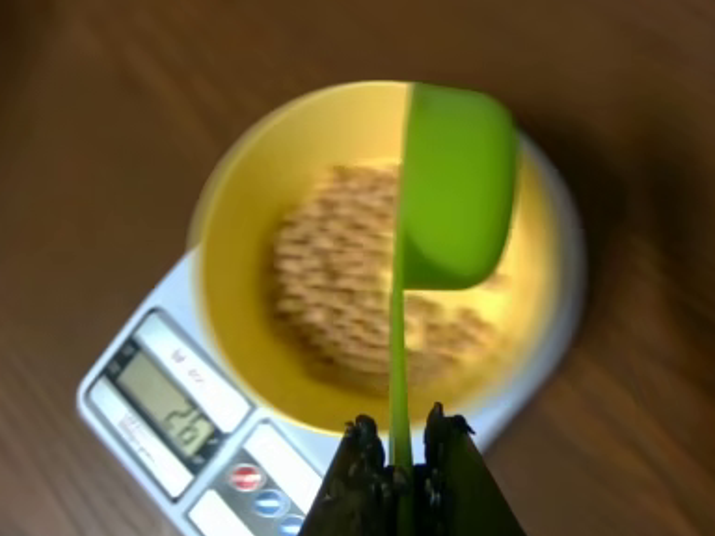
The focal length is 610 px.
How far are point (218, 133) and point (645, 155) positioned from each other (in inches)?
8.23

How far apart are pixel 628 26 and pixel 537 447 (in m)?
0.202

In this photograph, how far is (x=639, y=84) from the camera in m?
0.274

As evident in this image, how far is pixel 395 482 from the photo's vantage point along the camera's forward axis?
0.265ft

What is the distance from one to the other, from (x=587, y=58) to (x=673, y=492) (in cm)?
19.7

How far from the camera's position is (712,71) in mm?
269

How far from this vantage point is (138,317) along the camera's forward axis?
279 millimetres

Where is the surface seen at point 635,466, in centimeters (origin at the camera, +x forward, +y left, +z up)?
(23.8, -11.3, -8.0)

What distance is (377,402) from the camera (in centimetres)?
21.4

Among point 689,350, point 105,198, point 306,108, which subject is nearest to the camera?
point 306,108

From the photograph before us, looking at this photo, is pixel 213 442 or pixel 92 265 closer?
pixel 213 442

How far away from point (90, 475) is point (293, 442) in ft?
0.358

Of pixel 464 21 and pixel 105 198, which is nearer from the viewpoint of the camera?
pixel 464 21

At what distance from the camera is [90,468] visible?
0.949ft

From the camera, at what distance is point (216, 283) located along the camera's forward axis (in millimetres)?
213

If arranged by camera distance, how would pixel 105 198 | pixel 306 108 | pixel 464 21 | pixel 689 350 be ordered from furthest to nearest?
pixel 105 198
pixel 464 21
pixel 689 350
pixel 306 108

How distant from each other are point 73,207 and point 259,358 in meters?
0.172

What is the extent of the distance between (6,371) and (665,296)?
1.036ft

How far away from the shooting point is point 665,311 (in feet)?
0.818

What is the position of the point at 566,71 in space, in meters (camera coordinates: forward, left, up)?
(0.284, -0.101, 0.094)

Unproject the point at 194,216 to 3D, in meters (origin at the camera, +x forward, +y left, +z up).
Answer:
(0.308, 0.082, 0.026)

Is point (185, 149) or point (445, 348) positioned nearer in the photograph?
point (445, 348)

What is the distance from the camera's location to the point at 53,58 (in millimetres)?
352
